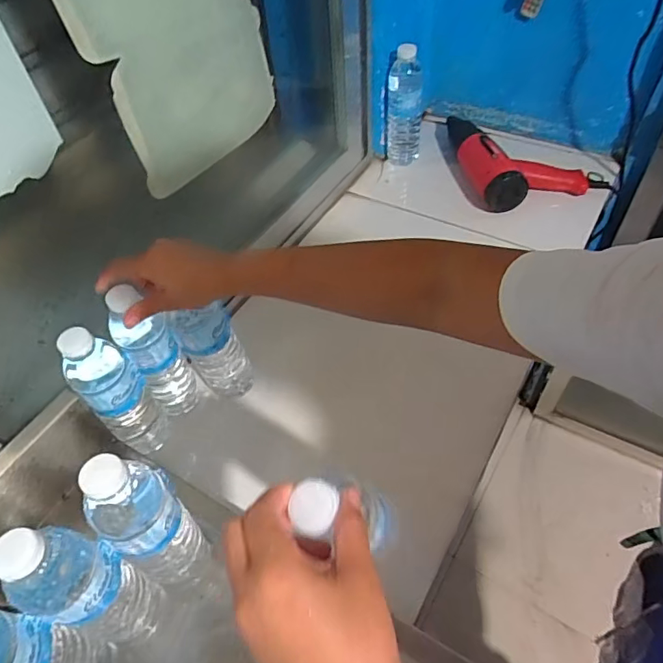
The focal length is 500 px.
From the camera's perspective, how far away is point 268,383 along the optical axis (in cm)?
67.9

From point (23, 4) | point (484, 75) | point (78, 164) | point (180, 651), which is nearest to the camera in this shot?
point (180, 651)

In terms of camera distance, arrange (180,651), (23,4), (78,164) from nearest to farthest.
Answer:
(180,651), (23,4), (78,164)

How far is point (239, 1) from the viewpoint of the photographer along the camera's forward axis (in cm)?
55.6

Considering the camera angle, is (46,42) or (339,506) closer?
(339,506)

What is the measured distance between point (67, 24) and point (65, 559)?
433mm

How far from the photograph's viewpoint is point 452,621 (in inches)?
48.42

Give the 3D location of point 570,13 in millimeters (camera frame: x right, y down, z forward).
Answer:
(384, -510, 800)

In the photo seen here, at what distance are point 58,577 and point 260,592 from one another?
20.4 centimetres

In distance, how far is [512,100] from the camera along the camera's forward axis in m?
0.966

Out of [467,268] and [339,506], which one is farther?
[467,268]

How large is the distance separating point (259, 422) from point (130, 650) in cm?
27.2

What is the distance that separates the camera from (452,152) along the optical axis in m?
0.943

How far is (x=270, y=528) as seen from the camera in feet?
0.849

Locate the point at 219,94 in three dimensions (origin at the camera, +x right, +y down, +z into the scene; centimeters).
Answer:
(-13.1, -27.7, 58.3)

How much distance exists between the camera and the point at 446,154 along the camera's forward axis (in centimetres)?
97.0

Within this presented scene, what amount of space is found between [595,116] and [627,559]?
1.135 metres

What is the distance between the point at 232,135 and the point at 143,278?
0.788 ft

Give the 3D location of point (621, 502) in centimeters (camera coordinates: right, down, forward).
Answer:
(82.5, 48.5, 141.4)

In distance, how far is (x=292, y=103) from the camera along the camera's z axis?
1.017 metres

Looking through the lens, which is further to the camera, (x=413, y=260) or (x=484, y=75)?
(x=484, y=75)

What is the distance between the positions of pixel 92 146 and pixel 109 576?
0.622 metres

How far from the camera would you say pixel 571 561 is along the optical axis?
4.387ft
